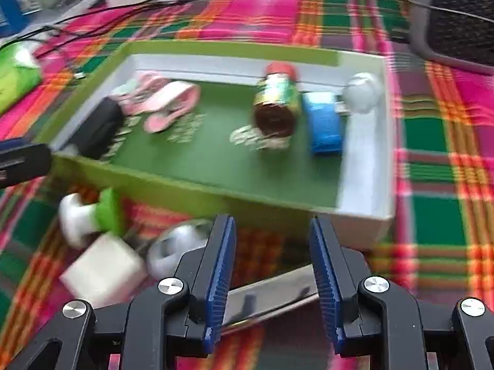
Horizontal position check: is the shallow green cardboard tray seen at (219, 198) right or left of the white cube seen at (104, 271) in the image?
right
Direction check: does moving the red cap seen at (281, 70) to the white cube seen at (104, 271) mean going left or right in the image?
left
To be placed on the white cube seen at (104, 271), does the shallow green cardboard tray seen at (219, 198) have to go down or up in the frame?
down
